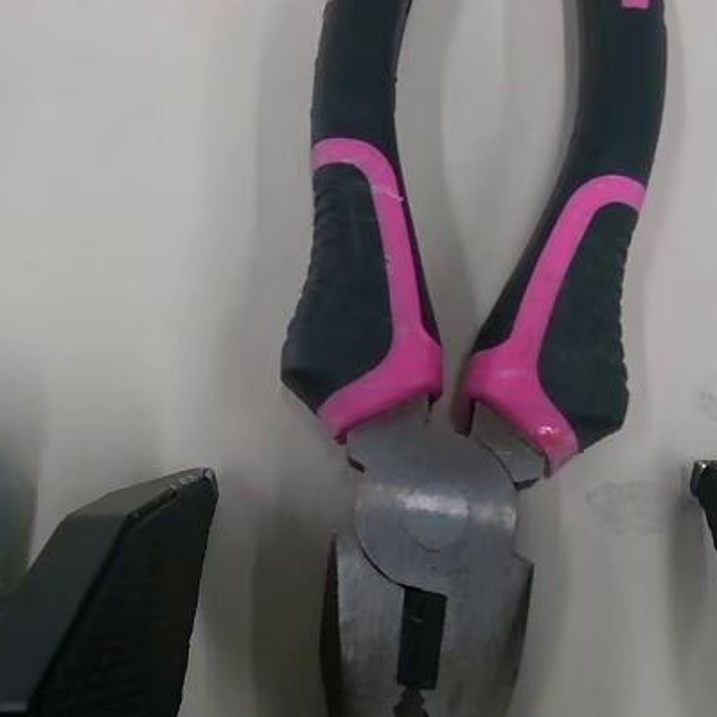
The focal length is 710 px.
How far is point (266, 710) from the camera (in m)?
0.100
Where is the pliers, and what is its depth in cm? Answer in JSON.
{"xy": [428, 583], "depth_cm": 8.7}
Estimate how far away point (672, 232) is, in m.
0.122
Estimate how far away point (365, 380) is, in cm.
9.3
